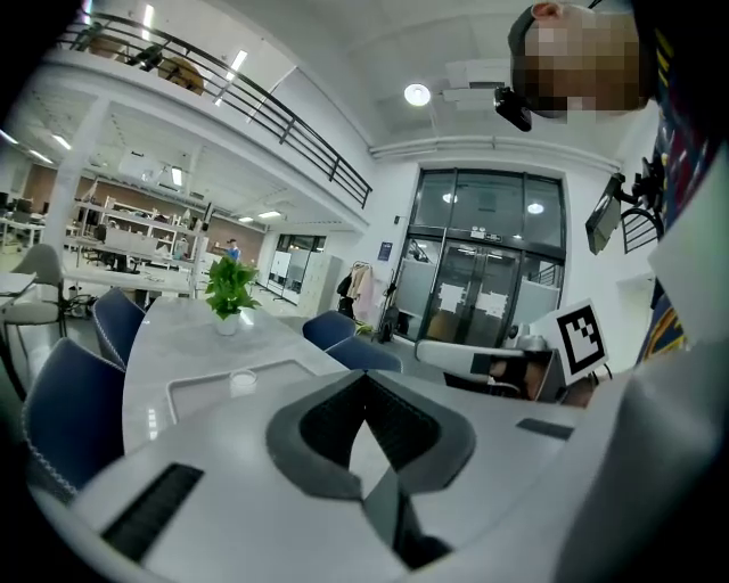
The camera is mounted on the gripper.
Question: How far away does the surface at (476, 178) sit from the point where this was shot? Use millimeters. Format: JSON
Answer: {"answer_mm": 3269}

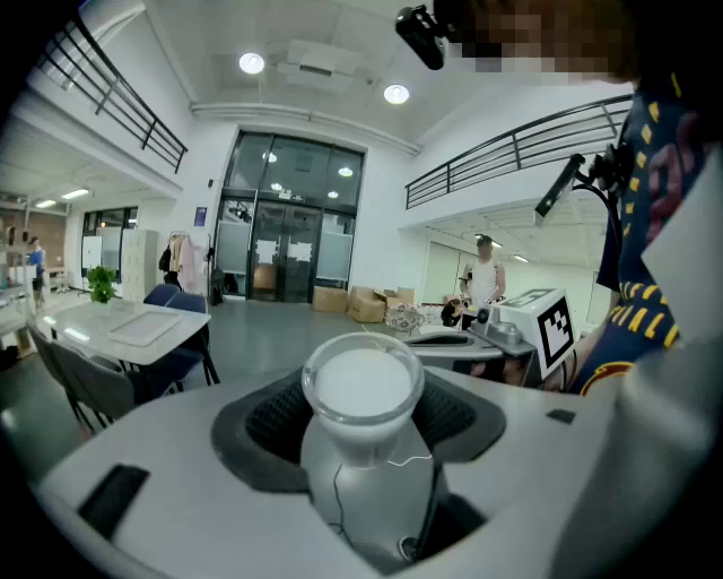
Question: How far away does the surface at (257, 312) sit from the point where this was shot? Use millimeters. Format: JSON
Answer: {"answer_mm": 3137}

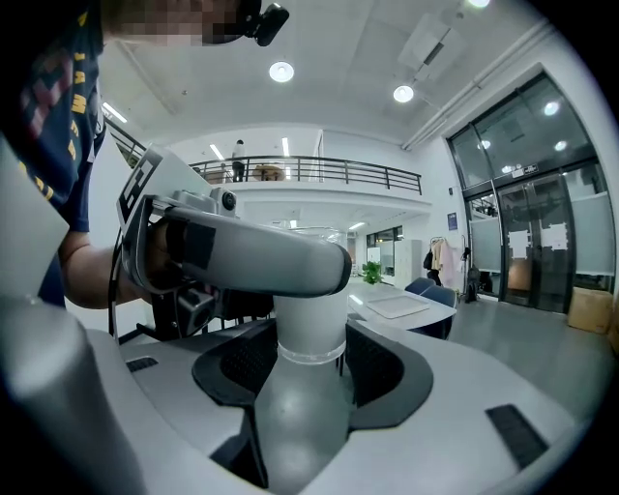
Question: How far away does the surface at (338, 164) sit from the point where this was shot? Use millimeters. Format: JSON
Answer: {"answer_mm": 3653}

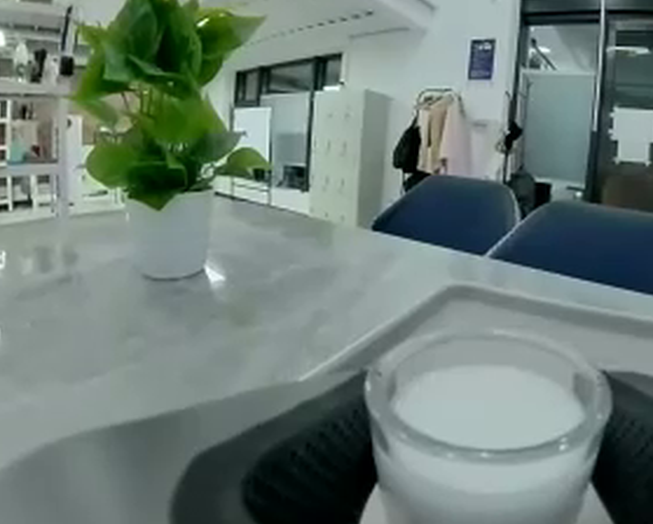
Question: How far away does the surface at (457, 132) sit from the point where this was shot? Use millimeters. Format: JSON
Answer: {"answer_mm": 3085}

